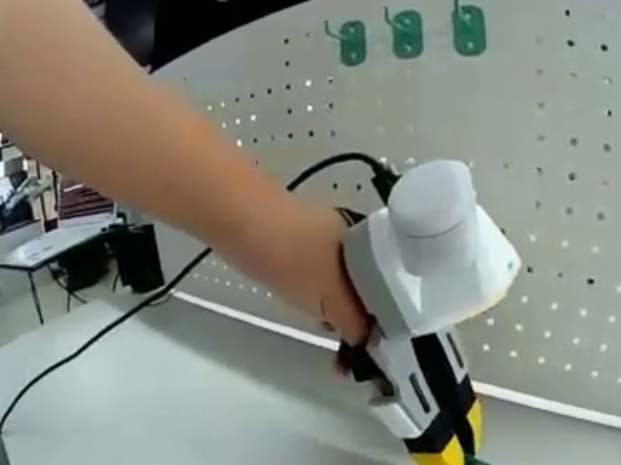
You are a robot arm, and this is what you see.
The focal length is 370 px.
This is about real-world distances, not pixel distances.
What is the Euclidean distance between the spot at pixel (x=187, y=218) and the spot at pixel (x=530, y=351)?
Roughly 0.279 metres in a straight line.
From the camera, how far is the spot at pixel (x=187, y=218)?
About 0.184 metres.
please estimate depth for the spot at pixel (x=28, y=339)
0.480 metres.
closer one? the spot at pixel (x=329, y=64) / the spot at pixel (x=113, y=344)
The spot at pixel (x=329, y=64) sits closer.
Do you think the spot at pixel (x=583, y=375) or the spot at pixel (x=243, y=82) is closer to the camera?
The spot at pixel (x=583, y=375) is in front.
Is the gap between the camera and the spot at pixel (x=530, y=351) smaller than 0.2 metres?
No.
